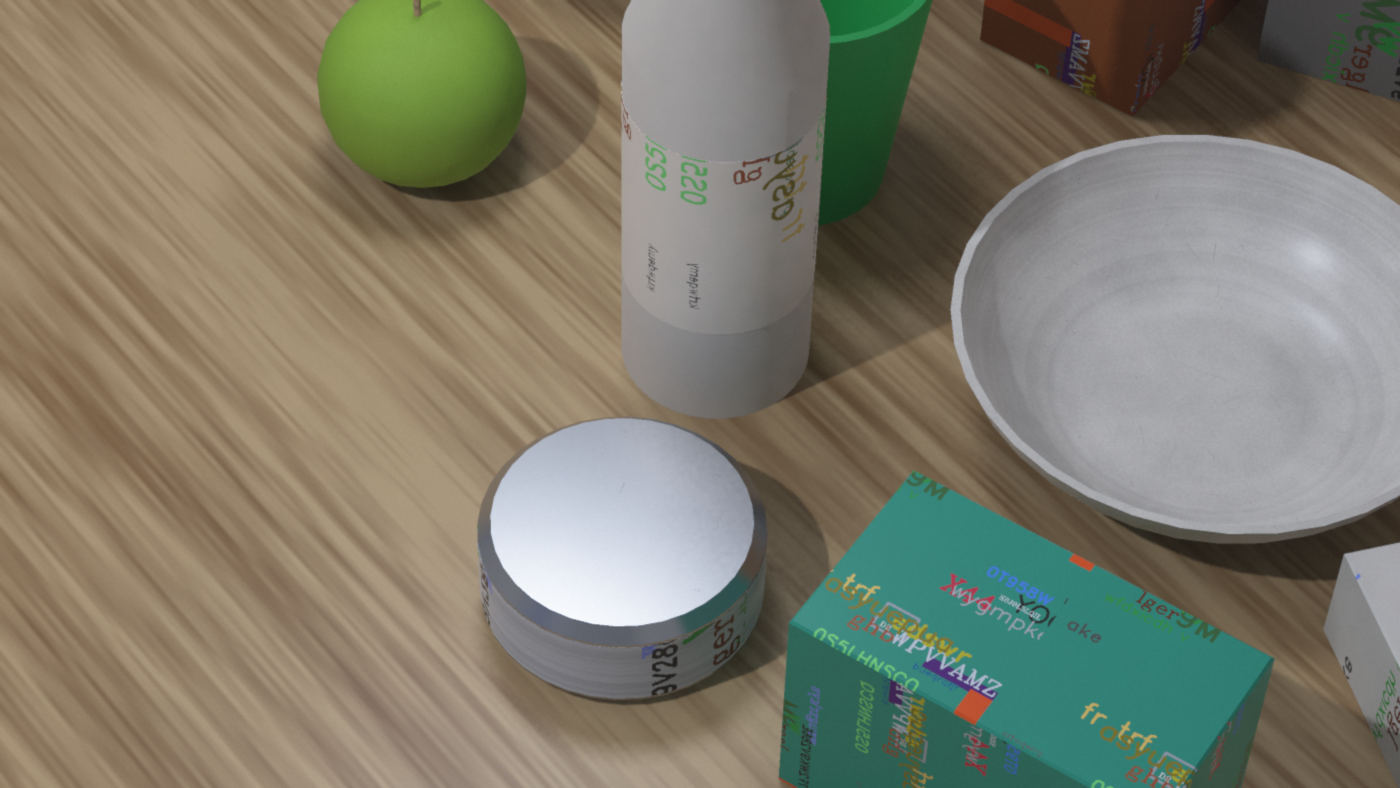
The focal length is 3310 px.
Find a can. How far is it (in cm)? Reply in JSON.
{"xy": [622, 557], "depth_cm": 95.9}
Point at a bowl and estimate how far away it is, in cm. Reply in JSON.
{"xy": [1192, 336], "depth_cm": 105.9}
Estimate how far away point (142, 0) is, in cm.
115.7
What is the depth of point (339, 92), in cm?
106.5
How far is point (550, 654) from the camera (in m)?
0.95
